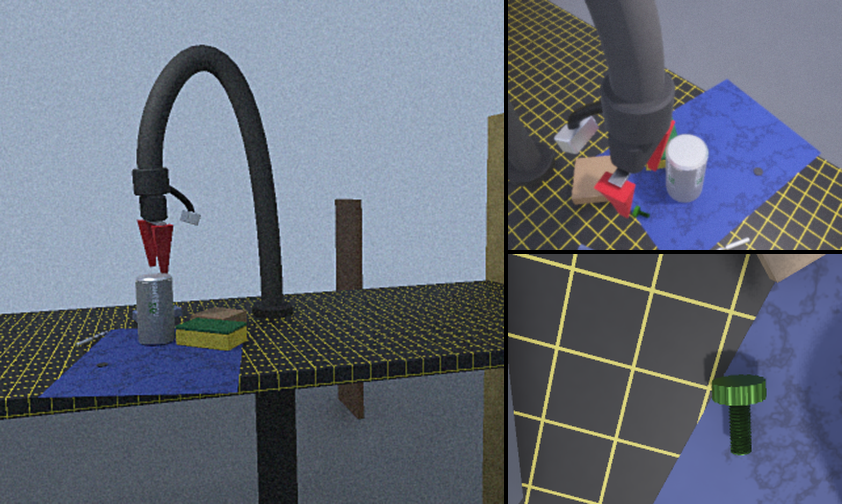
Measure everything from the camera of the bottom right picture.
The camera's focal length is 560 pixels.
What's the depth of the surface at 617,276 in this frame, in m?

0.204 m.

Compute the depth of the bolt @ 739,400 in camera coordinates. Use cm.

Looks like 19.2 cm.

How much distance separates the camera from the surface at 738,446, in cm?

About 20.2 cm.

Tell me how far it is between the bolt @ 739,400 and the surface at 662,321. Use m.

The distance is about 0.041 m.

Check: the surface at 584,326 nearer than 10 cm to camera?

No

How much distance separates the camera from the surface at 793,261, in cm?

That's 17.5 cm.

